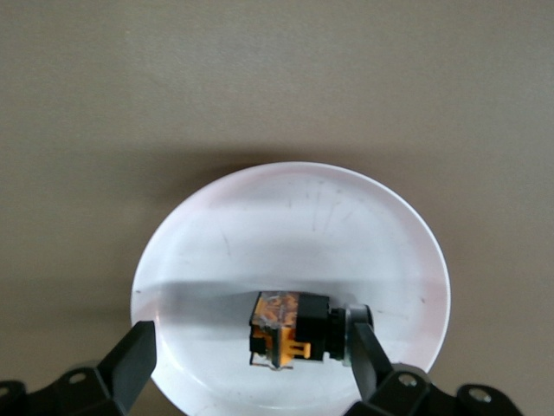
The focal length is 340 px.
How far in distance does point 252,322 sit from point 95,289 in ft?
0.337

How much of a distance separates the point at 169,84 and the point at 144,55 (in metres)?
0.018

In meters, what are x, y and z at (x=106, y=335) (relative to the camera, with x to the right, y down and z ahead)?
(-0.111, 0.081, 0.213)

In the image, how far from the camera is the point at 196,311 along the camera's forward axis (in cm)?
21.0

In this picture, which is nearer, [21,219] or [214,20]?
[214,20]

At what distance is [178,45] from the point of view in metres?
0.173

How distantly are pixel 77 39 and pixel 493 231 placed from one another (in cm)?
26.0

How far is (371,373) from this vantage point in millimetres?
117

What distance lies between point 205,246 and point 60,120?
0.343 feet

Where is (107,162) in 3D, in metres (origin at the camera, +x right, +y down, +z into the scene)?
(-0.096, -0.026, 0.187)

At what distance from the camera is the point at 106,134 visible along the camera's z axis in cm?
18.3

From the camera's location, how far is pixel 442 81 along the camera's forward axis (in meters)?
0.183

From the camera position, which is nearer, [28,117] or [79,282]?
[28,117]

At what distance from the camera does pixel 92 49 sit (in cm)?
17.2

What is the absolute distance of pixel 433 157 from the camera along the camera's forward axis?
19.3cm

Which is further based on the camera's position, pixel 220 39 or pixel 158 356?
pixel 158 356

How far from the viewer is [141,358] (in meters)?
0.134
